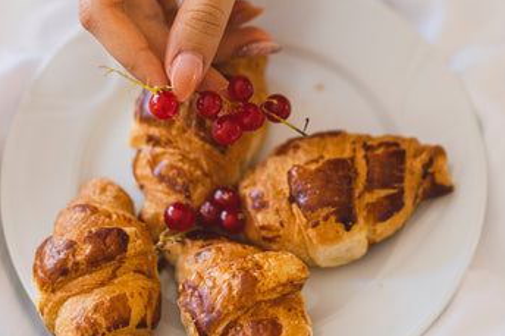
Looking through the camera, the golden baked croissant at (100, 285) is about 67.4 cm away.
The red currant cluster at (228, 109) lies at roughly 71.6 cm from the camera.
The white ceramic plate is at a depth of 75.6 cm.
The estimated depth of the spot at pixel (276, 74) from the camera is 76.4 cm.
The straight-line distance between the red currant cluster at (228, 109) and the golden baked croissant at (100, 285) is 11.6 cm.
